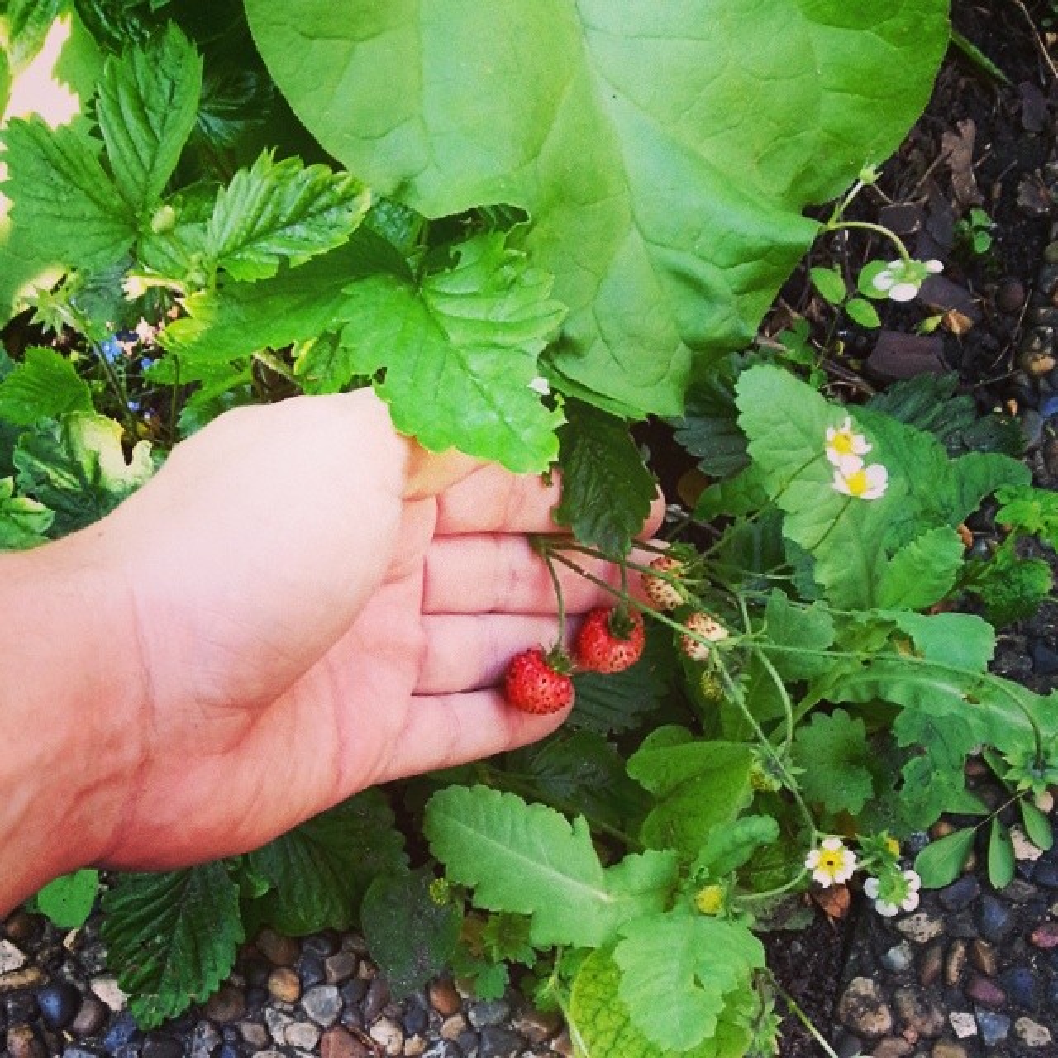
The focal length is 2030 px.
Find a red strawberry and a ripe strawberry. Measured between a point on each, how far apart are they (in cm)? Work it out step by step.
Red strawberry: pixel (538, 683), depth ≈ 60.4 cm
Ripe strawberry: pixel (610, 640), depth ≈ 61.2 cm
Gap in the image plane ≈ 2.5 cm
Depth gap = 61.2 - 60.4 = 0.8 cm
Straight-line distance = √(gap in the image plane² + depth gap²) = √(2.5² + 0.8²) = 2.6 cm
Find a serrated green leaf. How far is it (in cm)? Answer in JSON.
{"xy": [543, 867], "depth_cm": 59.9}
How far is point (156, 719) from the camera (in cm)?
53.3
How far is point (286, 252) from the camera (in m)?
0.496
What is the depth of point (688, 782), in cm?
61.4
